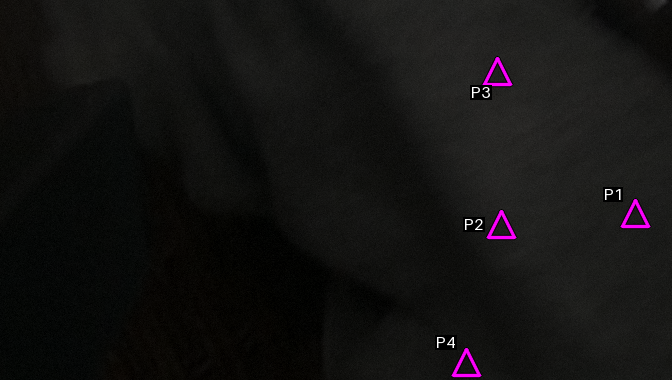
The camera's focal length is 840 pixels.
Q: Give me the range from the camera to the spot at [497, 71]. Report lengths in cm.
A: 10.9 centimeters
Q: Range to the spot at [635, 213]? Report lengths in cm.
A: 10.6 centimeters
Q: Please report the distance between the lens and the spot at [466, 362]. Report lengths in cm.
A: 11.6 centimeters
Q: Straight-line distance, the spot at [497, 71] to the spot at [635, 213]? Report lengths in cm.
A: 2.6 centimeters
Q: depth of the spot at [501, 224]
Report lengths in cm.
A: 10.1 centimeters
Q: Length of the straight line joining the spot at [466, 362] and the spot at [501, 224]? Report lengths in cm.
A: 2.5 centimeters
